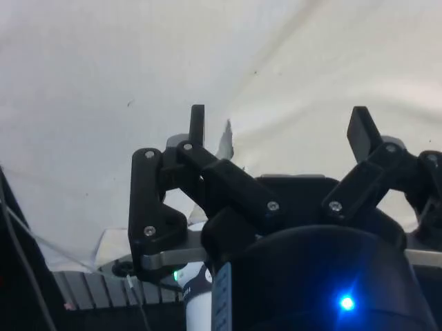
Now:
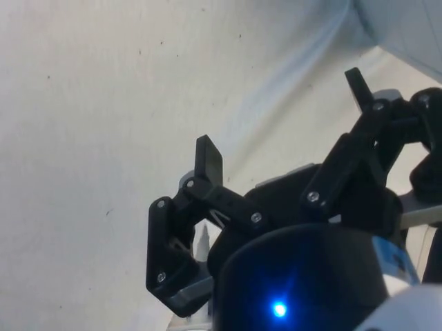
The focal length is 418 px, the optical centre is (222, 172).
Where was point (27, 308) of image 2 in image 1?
[56, 194]
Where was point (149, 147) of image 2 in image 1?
[170, 32]
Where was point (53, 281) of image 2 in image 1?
[78, 170]
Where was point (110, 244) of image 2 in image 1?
[133, 136]
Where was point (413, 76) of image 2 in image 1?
out of view
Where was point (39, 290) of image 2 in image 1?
[65, 177]
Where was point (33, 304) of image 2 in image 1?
[61, 190]
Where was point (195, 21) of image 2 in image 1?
out of view
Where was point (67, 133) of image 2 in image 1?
[82, 14]
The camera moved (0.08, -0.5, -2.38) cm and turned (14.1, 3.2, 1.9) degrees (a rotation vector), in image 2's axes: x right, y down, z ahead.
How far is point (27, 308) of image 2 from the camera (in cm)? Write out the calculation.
In image 1: (56, 194)
Lens distortion: small
With the camera's turn undone = (56, 194) rotated by (-14.1, -3.2, -1.9) degrees = (22, 309)
Shift in x = 22 - 27 = -5 px, too small to triangulate
Depth by eye ≈ 70.9 cm
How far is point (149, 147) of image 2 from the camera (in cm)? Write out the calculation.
In image 1: (170, 32)
Lens distortion: small
With the camera's turn undone = (170, 32) rotated by (-14.1, -3.2, -1.9) degrees = (146, 141)
Shift in y = 141 - 147 = -6 px, too small to triangulate
Depth by eye ≈ 59.3 cm
